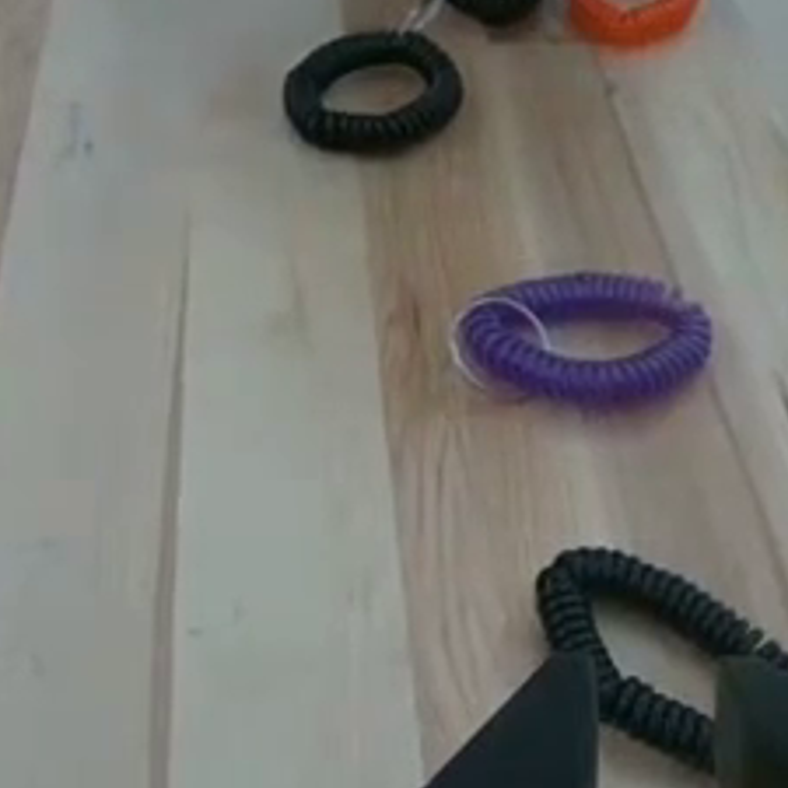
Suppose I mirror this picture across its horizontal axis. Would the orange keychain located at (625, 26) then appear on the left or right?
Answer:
right
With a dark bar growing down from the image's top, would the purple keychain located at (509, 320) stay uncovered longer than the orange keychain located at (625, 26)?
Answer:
yes
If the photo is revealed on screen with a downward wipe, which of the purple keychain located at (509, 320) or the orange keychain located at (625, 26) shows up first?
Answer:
the orange keychain
